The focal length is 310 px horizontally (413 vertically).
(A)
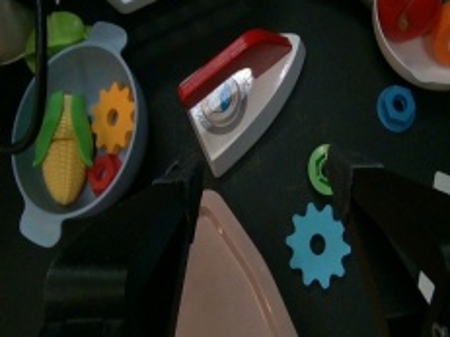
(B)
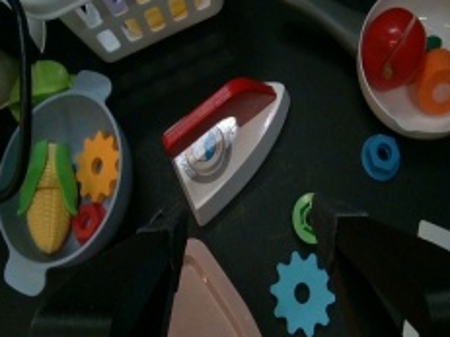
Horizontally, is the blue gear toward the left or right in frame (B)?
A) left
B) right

B

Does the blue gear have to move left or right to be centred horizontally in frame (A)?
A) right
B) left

B

